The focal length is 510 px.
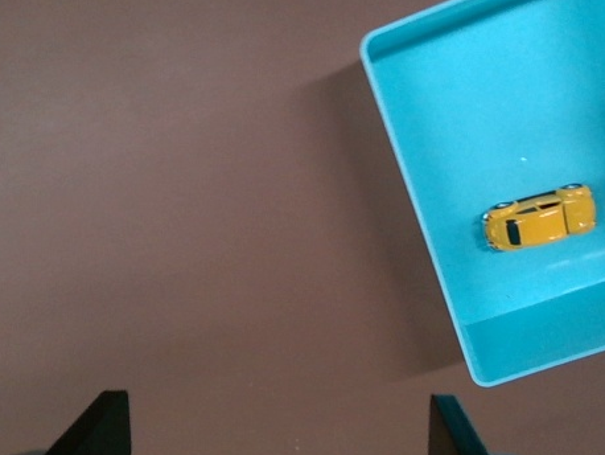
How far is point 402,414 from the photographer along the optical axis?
1.894ft

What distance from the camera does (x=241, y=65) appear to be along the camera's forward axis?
0.490m

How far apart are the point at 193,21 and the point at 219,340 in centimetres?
33.1

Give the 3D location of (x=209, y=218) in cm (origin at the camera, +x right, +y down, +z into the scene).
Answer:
(-9.6, -0.9, 53.3)

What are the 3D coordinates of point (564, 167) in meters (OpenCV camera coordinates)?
(0.256, -0.059, 0.488)

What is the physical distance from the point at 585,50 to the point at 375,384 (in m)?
0.398

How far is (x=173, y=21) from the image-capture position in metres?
0.485

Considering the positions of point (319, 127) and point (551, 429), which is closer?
point (319, 127)

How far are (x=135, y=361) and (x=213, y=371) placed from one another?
8.9 centimetres

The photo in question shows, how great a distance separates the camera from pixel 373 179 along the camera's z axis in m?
0.510

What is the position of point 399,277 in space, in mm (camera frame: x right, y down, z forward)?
(102, 52, 535)

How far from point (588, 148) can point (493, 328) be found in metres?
0.200

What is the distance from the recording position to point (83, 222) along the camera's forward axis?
21.42 inches

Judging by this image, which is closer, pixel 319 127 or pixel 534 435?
pixel 319 127

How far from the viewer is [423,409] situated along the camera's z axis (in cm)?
57.4

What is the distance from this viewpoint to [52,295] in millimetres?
569

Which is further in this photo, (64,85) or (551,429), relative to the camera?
(551,429)

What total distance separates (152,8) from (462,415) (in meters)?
0.471

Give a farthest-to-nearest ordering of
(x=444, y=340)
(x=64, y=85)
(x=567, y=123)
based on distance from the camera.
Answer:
(x=444, y=340) → (x=64, y=85) → (x=567, y=123)

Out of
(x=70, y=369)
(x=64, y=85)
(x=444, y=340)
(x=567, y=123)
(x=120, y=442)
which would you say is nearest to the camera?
(x=120, y=442)

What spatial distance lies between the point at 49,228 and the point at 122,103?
158 mm

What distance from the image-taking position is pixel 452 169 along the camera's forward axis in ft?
1.632

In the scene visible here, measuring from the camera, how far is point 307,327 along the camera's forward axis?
55.8 centimetres
